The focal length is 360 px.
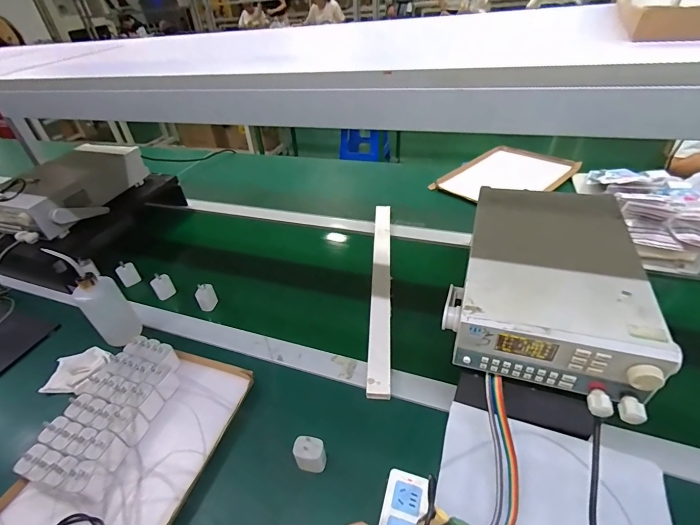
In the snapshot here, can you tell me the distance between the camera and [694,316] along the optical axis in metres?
0.851

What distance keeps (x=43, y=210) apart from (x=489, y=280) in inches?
37.01

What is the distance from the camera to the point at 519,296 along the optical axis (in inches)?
18.07

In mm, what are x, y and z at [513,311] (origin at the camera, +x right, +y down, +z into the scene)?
(198, 61, 447)

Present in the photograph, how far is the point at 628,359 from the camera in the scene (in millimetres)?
400

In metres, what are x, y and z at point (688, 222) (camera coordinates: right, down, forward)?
(0.734, -0.084, 0.829)

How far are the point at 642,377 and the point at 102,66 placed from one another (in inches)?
40.22

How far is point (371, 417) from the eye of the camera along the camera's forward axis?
56.6cm

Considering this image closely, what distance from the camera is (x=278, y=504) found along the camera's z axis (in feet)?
1.660

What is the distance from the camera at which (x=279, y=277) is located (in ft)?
3.593

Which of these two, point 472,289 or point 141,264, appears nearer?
point 472,289

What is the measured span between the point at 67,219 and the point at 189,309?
35.7 cm

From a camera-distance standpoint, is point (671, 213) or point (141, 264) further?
point (141, 264)

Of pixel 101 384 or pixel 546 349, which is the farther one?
pixel 101 384

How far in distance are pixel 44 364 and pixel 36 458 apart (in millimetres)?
259

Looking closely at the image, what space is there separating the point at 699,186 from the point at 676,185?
0.062 m

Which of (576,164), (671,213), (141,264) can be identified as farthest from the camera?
(576,164)

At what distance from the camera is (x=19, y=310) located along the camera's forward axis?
774 mm

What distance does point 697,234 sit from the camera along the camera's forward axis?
2.649 ft

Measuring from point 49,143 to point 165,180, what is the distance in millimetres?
1258

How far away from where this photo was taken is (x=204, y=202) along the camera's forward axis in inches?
44.15

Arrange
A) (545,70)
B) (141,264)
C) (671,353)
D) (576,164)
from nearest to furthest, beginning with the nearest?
(545,70)
(671,353)
(141,264)
(576,164)

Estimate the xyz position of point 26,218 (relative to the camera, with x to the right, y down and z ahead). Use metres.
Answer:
(-0.708, -0.096, 0.742)
